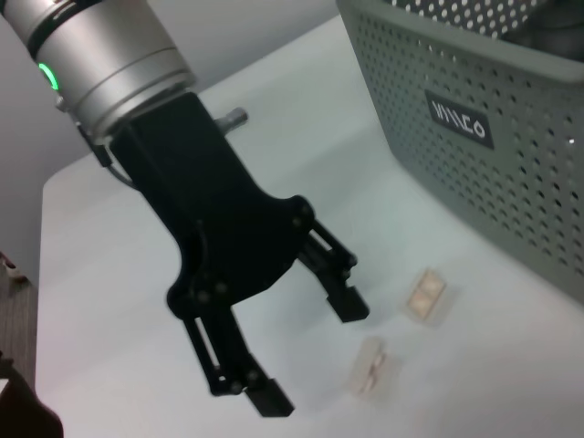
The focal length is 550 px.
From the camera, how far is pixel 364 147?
0.500 meters

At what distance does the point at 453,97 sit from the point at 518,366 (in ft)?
0.483

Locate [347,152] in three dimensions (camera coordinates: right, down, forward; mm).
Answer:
(46, -63, 505)

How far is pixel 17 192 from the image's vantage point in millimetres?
822

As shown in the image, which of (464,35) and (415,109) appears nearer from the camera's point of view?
(464,35)

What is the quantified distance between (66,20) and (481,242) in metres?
0.275

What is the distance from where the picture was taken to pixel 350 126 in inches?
21.07

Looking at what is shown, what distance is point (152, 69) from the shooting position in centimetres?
23.9

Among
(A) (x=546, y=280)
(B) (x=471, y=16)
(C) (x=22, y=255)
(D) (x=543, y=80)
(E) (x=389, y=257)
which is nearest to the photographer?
(D) (x=543, y=80)

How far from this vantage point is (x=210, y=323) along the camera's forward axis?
238 millimetres

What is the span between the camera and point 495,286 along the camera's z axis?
33.9cm

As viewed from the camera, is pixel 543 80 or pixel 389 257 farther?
pixel 389 257

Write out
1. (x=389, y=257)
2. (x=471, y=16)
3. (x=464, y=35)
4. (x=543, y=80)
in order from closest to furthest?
1. (x=543, y=80)
2. (x=464, y=35)
3. (x=389, y=257)
4. (x=471, y=16)

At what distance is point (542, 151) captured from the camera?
0.830 ft

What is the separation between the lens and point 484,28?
0.480 meters

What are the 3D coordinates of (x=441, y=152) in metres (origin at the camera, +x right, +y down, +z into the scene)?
(0.091, -0.044, 0.351)

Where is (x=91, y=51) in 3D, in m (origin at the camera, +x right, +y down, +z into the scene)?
(-0.086, -0.072, 0.235)

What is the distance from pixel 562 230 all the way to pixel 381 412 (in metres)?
0.135

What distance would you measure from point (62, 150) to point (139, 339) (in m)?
0.470

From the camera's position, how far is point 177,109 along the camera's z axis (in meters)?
0.240

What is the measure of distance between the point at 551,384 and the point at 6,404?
757 millimetres

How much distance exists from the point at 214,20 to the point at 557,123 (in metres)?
0.612

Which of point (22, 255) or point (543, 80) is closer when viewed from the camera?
point (543, 80)
